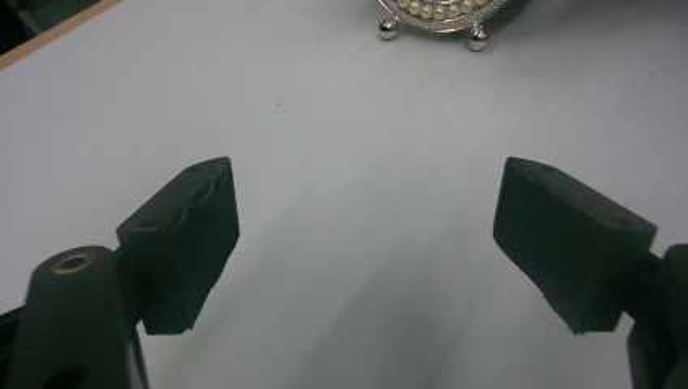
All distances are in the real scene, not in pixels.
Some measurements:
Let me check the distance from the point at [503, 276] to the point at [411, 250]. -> 3.5 centimetres.
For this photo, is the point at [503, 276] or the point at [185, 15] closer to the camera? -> The point at [503, 276].
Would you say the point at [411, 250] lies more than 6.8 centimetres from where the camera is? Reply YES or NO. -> YES.
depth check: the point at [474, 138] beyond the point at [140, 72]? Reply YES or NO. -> NO.
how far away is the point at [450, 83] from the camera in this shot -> 19.8 centimetres.
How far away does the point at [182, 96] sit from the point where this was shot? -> 23.6 centimetres.
